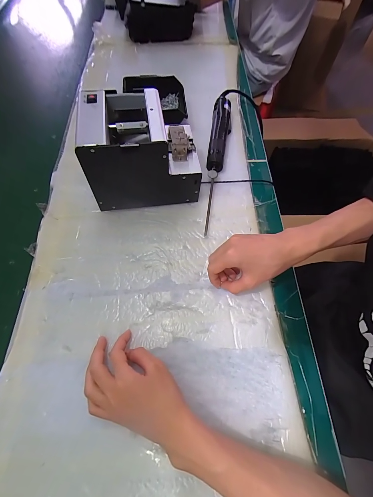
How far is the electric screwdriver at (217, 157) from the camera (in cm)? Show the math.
Edges: (224, 96), (206, 235)
True size across the line of sight ≈ 28.7 cm
Size in the image = √((224 - 206)² + (235 - 96)²) = 140 px
Focal length ≈ 240 px
Depth = focal length · true size / size in the image = 240 · 28.7 / 140 = 49.2 cm
